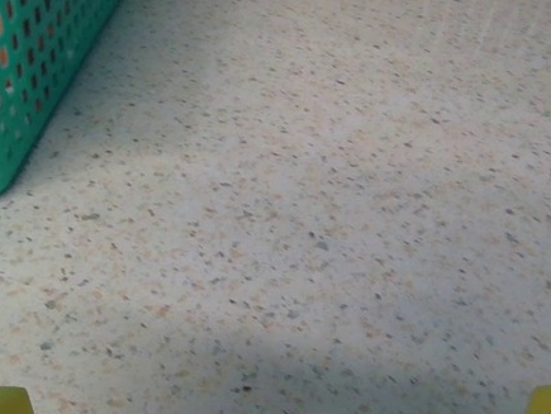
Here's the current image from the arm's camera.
Of point (400, 255) and point (492, 157), which is a longer way from the camera? -> point (492, 157)
Of point (88, 308) and point (305, 51), which is a longer way from the camera? -> point (305, 51)
Of point (253, 109) and point (452, 243), which is a longer way from the camera? -> point (253, 109)
How much distance separates the camera from point (345, 38)? -> around 31.8 cm
Give an estimate of the distance between point (452, 243) and point (400, 255). -> around 2.5 cm
